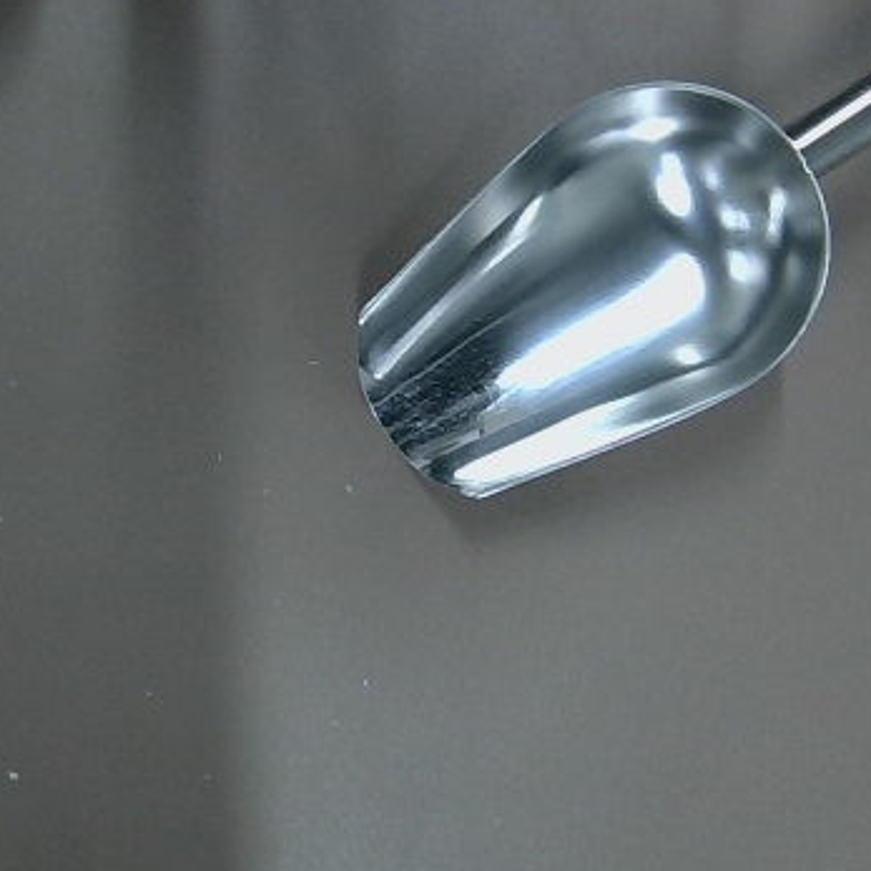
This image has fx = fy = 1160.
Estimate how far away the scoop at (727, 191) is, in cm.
34.9
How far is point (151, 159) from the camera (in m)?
0.39
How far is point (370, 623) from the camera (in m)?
0.38
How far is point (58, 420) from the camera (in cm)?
38.3
